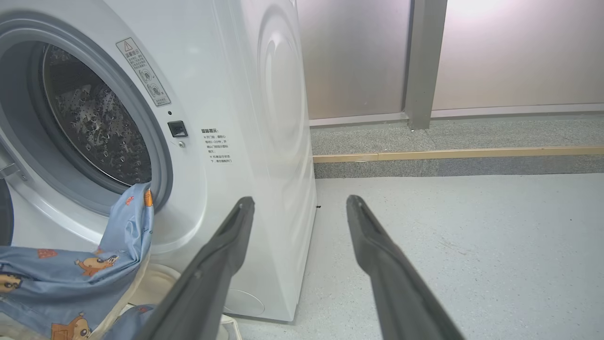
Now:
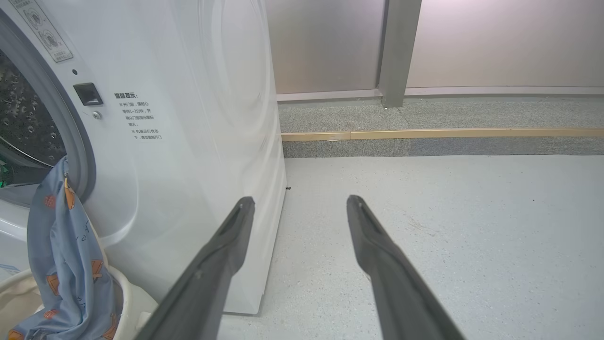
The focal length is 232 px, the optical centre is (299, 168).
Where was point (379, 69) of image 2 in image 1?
[404, 93]
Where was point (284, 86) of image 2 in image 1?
[316, 112]
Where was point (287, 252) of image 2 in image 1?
[319, 266]
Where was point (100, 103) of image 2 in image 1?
[185, 135]
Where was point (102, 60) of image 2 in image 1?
[195, 106]
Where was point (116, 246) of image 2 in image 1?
[178, 251]
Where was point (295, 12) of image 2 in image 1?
[323, 47]
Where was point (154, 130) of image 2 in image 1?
[227, 156]
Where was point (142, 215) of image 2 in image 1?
[206, 223]
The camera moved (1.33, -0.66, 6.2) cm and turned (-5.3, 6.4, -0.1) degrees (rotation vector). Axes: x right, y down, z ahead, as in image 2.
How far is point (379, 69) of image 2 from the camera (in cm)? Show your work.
Match in image 1: (404, 93)
Lens distortion: small
Without the rotation = (404, 93) rotated by (5.3, -6.4, 0.1) degrees = (377, 73)
Disparity in y = 73 − 69 = 4 px, too small to triangulate
Depth ≈ 109.3 cm
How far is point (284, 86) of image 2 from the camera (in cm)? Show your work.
Match in image 1: (316, 112)
Lens distortion: small
Without the rotation = (316, 112) rotated by (5.3, -6.4, 0.1) degrees = (290, 89)
Disparity in x = 290 − 284 = 6 px, too small to triangulate
Depth ≈ 115.8 cm
